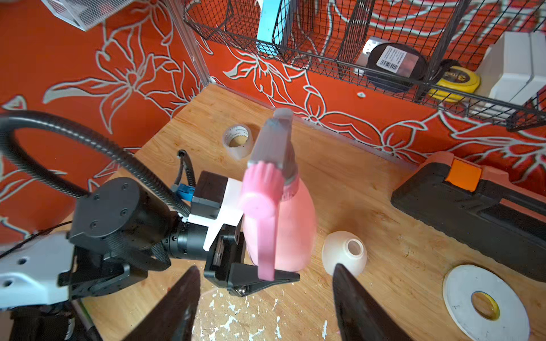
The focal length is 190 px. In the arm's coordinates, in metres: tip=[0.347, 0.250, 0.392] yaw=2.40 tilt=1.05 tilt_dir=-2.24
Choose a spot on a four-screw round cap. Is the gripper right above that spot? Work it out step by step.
Four-screw round cap: pixel (107, 207)
Going straight down, the gripper lands at: (290, 295)
Offset right in the picture ≈ -0.155 m
Offset up in the picture ≈ 0.056 m
Picture right, in the arm's axes = (cos(yaw), sin(yaw)) = (cos(2.40), sin(2.40)) = (-0.737, 0.675)
Picture up, in the arm's axes = (-sin(yaw), cos(yaw)) = (-0.675, -0.737)
Move = offset right × picture right + offset up × picture up = -0.155 × (-0.737, 0.675) + 0.056 × (-0.675, -0.737) = (0.076, -0.146) m
Goal = tip + move = (0.347, 0.250) + (0.076, -0.146) = (0.423, 0.104) m
Distance to move = √(0.076² + (-0.146)²) = 0.165 m
Lined up (within 0.02 m)? 0.165 ≥ 0.02, so no
